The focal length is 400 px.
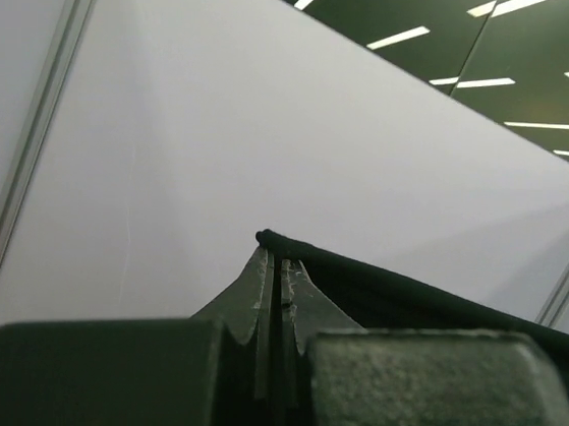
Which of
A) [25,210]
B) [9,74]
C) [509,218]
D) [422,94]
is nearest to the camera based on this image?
[9,74]

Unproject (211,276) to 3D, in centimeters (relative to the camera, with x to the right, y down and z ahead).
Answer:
(-15.0, 12.9, 81.1)

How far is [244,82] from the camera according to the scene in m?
0.736

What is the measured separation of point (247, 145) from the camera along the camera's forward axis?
76.4 cm

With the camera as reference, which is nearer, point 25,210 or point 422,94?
point 25,210

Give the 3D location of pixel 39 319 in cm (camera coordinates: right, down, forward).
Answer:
(-48.0, 20.9, 76.8)

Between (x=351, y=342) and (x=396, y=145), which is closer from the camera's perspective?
(x=351, y=342)

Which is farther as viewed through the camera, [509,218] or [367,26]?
[509,218]

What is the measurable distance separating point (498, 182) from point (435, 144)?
18.8cm

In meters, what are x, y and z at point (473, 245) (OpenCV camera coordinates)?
(0.440, 0.076, 0.920)

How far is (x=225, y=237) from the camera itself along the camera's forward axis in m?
0.798

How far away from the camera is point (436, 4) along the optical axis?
0.832 meters

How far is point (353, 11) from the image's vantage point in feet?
2.633

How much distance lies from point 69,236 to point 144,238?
0.441 ft

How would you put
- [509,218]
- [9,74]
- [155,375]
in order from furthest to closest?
[509,218], [9,74], [155,375]

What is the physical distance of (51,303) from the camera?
765 millimetres

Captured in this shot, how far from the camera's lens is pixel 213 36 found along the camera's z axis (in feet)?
2.319

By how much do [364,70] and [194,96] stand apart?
333 mm

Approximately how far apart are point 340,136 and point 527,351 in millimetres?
787

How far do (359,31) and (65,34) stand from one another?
0.550 meters

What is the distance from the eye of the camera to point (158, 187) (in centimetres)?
74.9

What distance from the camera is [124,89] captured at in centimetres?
69.8

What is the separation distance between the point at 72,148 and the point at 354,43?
56.9 centimetres
